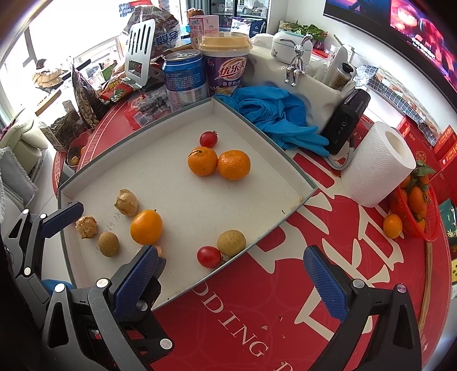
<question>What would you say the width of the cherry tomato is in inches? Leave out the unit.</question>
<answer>1.0</answer>
